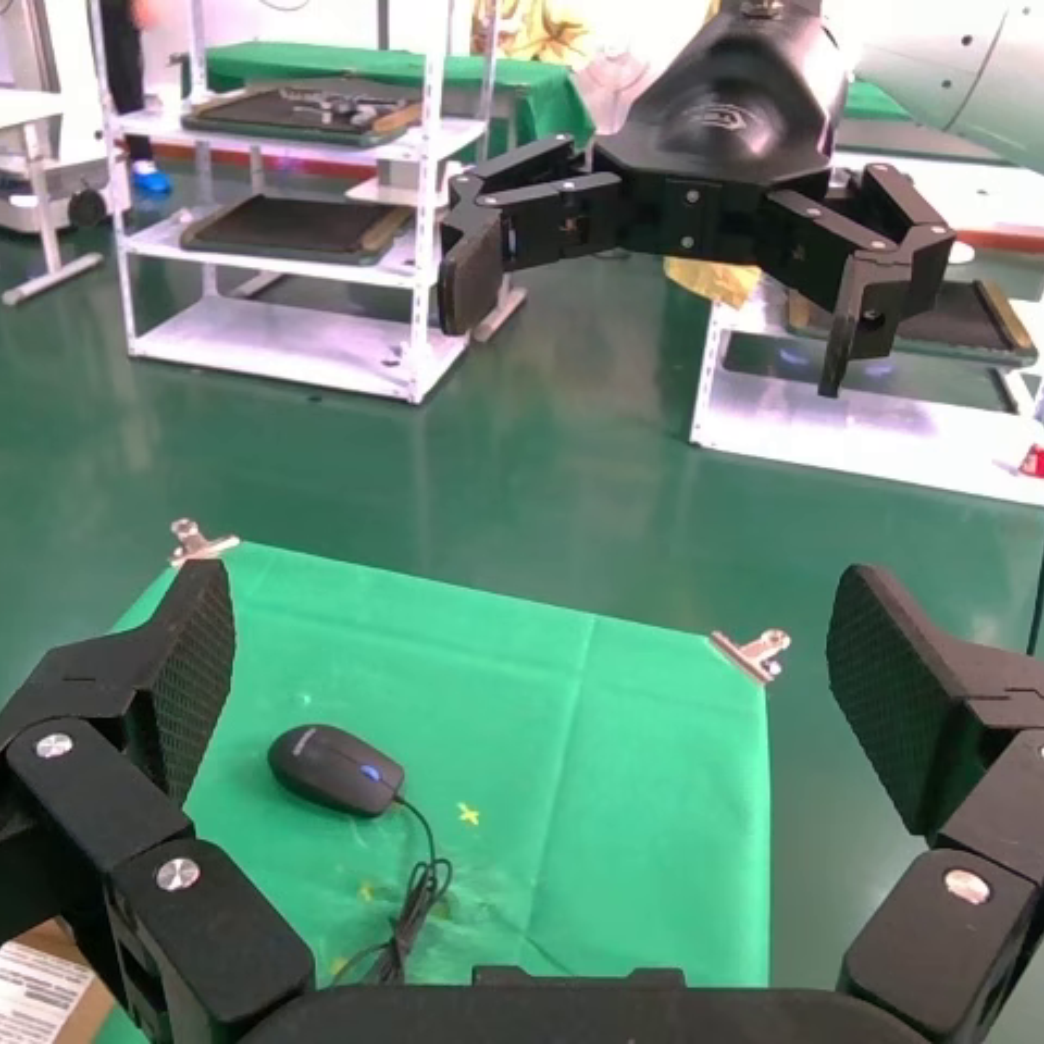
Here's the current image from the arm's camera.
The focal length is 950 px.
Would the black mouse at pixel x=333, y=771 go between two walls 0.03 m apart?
no
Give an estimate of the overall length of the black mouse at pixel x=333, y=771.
0.102 m
